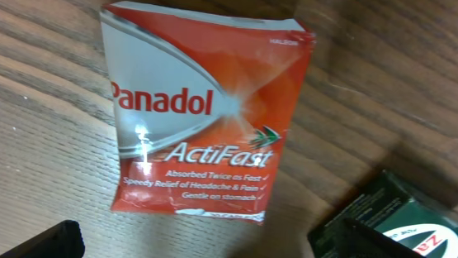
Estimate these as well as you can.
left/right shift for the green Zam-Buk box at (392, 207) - Right by 10 centimetres
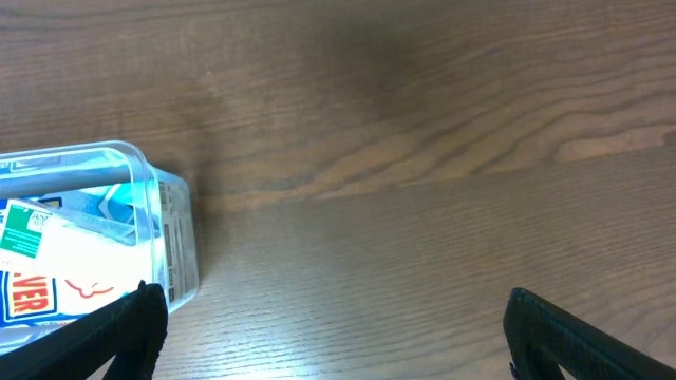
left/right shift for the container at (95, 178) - Left by 19 centimetres
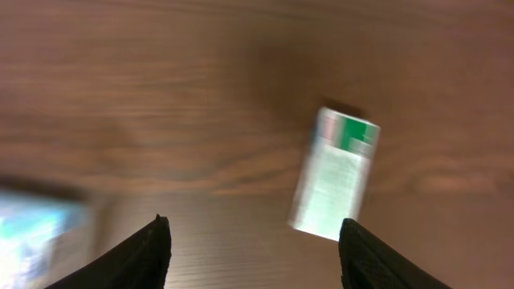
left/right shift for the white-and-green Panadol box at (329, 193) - Right by 7 centimetres
